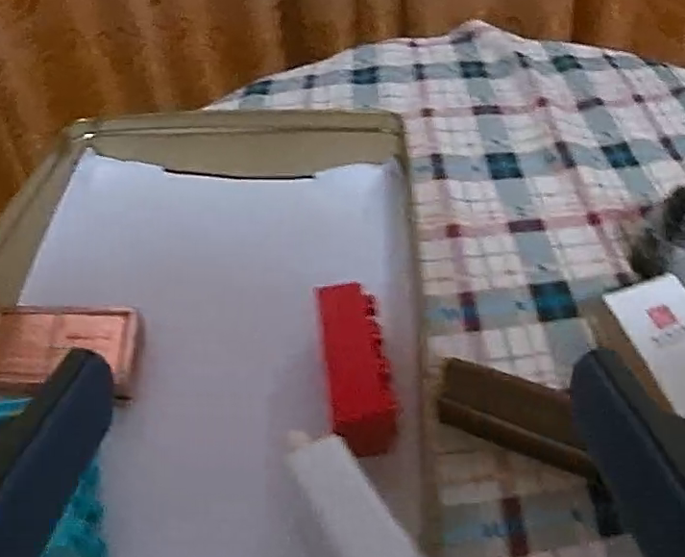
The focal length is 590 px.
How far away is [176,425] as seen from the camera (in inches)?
8.91

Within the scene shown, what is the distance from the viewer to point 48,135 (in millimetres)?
678

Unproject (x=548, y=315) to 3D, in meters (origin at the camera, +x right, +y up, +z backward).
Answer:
(0.096, -0.019, -0.265)

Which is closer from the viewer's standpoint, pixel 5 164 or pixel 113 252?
pixel 113 252

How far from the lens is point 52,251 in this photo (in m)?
0.29

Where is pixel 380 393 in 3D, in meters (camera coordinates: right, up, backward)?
(0.013, -0.040, -0.200)

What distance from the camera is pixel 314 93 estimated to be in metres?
0.40

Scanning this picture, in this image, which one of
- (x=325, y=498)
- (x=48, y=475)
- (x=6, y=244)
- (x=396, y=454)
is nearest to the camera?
(x=48, y=475)

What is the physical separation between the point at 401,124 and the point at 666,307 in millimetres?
160

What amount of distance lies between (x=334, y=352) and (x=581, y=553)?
0.396 feet

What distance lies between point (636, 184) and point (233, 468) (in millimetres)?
274

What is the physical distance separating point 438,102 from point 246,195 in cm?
15.2

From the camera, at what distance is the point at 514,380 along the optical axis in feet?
0.74

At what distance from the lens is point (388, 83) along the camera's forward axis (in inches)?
15.82

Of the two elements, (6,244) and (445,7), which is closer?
(6,244)

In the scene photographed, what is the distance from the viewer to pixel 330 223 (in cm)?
30.6

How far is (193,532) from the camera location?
0.637ft
